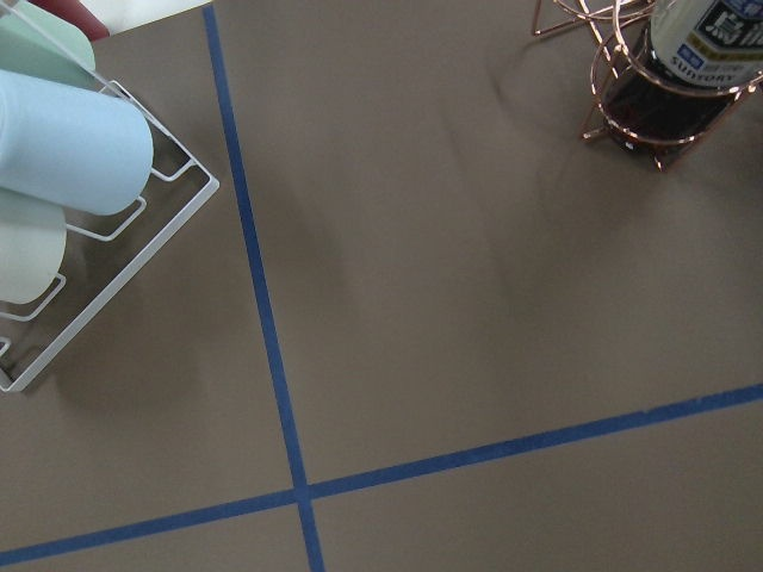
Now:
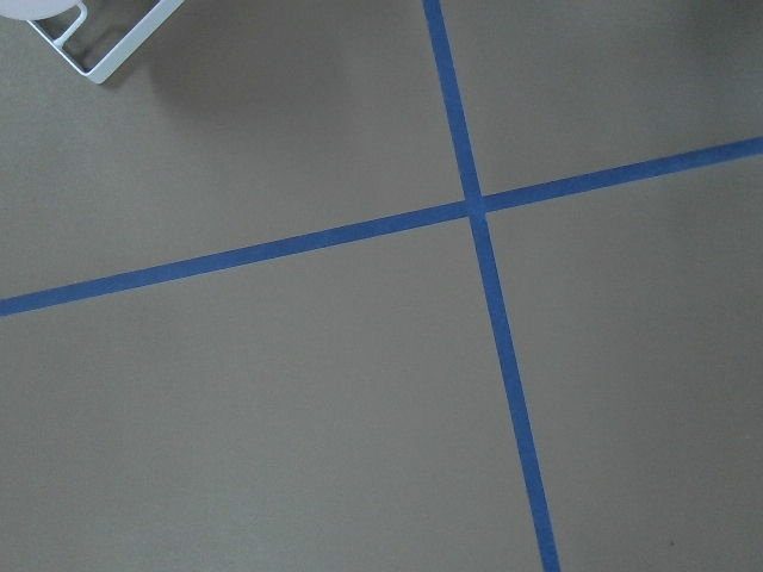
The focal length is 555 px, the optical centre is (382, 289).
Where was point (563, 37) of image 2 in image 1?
[373, 347]
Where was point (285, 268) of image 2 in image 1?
[148, 547]
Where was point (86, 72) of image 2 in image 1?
[10, 383]
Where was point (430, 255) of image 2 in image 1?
[265, 538]
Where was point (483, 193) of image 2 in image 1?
[309, 482]
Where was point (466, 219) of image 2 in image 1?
[295, 505]
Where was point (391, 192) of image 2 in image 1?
[234, 481]
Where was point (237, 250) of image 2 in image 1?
[112, 530]
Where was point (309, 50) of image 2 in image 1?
[174, 362]
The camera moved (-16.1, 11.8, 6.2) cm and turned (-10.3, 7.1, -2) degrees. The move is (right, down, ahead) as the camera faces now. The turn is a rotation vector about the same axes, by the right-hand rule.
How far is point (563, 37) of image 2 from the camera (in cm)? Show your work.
Same point in image 1: (373, 347)
Lens distortion: small
With the camera's turn undone = (373, 347) rotated by (10.3, -7.1, 2) degrees = (303, 245)
Shift in x = 303 - 563 = -260 px
Pixels from centre = 303 - 382 = -79 px
Depth = (focal length × move right - pixels from centre × move ahead) / shift = (555 × (-16.1) - (-79) × 6.2) / (-260) = (-8935.5 - (-489.8)) / (-260) = -8445.7 / (-260) = 32.5 cm
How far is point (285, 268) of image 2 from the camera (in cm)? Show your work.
Same point in image 1: (148, 547)
Lens distortion: small
With the camera's turn undone = (148, 547) rotated by (10.3, -7.1, 2) degrees = (73, 436)
Shift in x = 73 - 285 = -212 px
Pixels from centre = 73 - 382 = -309 px
Depth = (focal length × move right - pixels from centre × move ahead) / shift = (555 × (-16.1) - (-309) × 6.2) / (-212) = (-8935.5 - (-1915.8)) / (-212) = -7019.7 / (-212) = 33.1 cm
